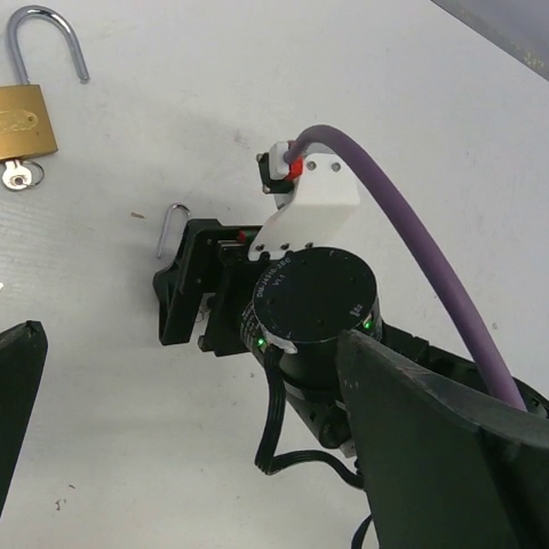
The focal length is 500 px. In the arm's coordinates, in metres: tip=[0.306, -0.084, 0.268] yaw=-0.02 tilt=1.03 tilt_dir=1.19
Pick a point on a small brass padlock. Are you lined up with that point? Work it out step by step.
Small brass padlock: pixel (0, 117)
Spot straight below the gripper: (26, 314)
Error right in the picture ≈ -0.026 m
Error up in the picture ≈ 0.140 m
Picture right, in the arm's axes = (cos(yaw), sin(yaw)) = (cos(-0.02), sin(-0.02)) = (1.000, -0.020)
Picture up, in the arm's axes = (-sin(yaw), cos(yaw)) = (0.020, 1.000)
Move = error right * picture right + error up * picture up = -0.026 * (1.000, -0.020) + 0.140 * (0.020, 1.000) = (-0.023, 0.141) m
Target = tip + move = (0.306, -0.084) + (-0.023, 0.141) = (0.283, 0.057) m
Length of the move = sqrt((-0.023)^2 + 0.141^2) = 0.143 m
Lined up (within 0.02 m)? 0.143 >= 0.02, so no
